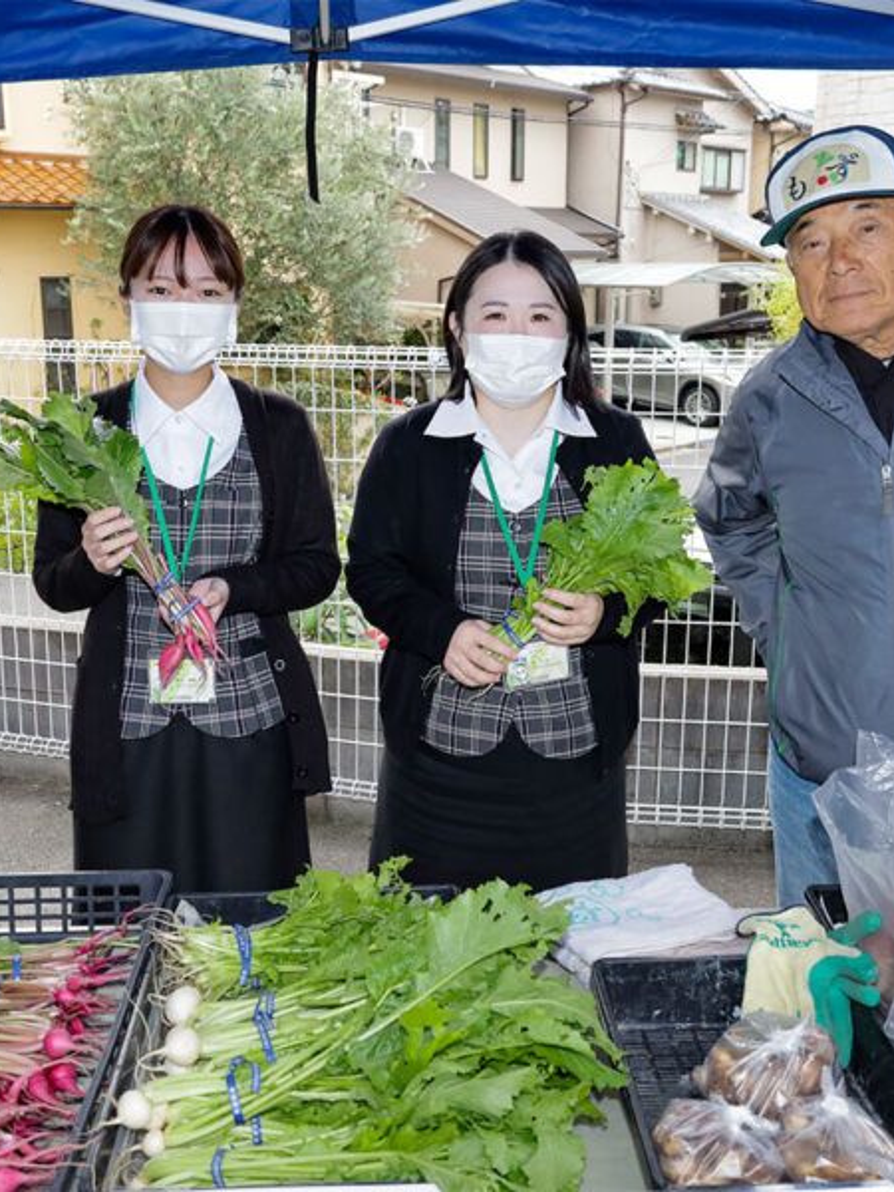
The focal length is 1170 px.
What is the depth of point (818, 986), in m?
1.98
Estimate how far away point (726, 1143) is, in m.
1.66
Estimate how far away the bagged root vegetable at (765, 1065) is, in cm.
178.7
